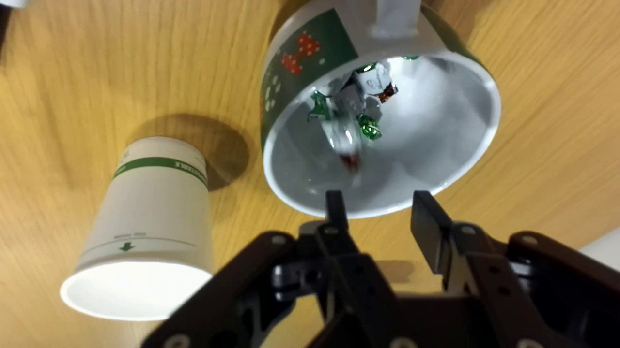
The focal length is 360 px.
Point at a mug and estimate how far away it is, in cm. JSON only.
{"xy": [341, 35], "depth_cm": 14.8}
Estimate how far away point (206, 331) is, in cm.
8.1
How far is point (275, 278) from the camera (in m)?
0.11
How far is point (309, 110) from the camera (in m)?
0.23
